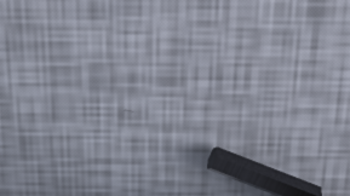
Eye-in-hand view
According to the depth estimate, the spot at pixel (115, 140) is thirteen centimetres from the camera.
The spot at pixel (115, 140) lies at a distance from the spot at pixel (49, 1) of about four centimetres.
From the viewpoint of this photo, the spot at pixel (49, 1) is twelve centimetres away.
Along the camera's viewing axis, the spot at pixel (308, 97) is thirteen centimetres out.
